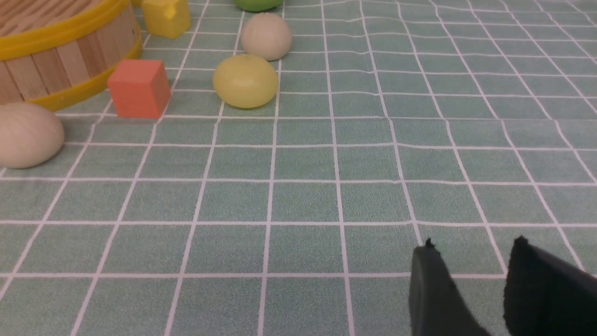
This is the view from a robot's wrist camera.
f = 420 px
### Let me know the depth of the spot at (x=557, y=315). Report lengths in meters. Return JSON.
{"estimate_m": 0.098}

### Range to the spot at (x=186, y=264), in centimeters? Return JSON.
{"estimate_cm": 25.5}

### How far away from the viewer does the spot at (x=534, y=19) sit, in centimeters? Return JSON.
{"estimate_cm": 51.5}

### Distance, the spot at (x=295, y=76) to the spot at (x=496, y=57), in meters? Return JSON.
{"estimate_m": 0.213}

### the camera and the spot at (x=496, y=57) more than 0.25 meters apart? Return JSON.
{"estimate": true}

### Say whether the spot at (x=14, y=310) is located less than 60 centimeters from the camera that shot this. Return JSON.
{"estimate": true}

